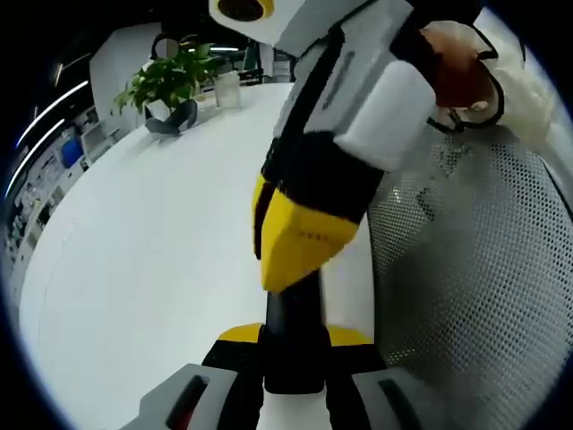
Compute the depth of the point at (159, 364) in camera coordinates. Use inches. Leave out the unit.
3.7
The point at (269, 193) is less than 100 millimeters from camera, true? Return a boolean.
true
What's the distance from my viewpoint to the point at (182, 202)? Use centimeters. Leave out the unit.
21.4
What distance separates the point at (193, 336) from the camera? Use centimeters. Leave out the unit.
11.4
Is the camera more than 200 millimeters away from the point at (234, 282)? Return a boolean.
false
